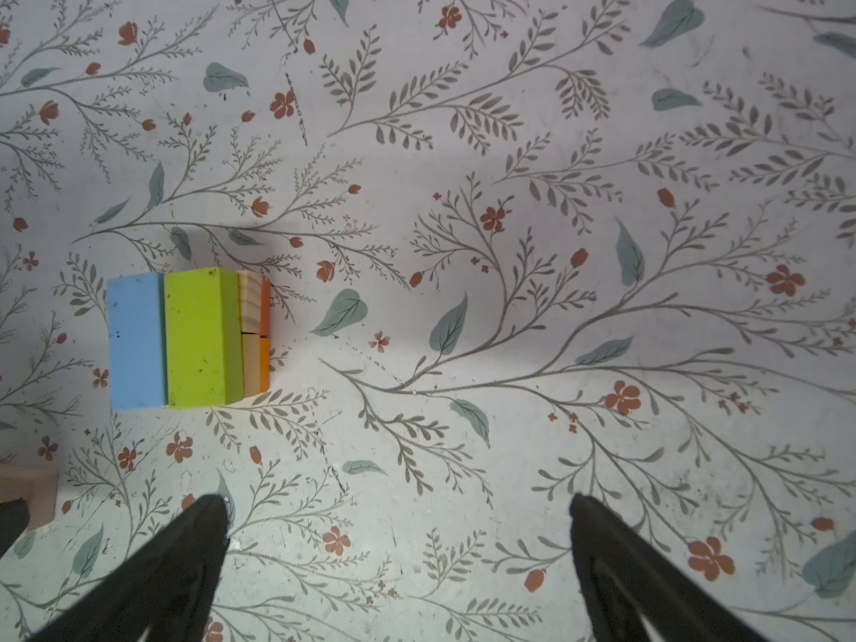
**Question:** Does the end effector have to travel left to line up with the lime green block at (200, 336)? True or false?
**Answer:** true

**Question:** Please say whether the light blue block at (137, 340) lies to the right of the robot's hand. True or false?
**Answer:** false

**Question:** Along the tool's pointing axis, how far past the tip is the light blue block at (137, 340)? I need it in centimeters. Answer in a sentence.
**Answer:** Counting only the direction the gripper points, the light blue block at (137, 340) is ahead of the jaw tips by 8.7 cm.

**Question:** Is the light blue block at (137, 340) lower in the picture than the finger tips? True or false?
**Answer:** False.

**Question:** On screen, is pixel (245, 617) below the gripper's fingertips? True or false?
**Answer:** True.

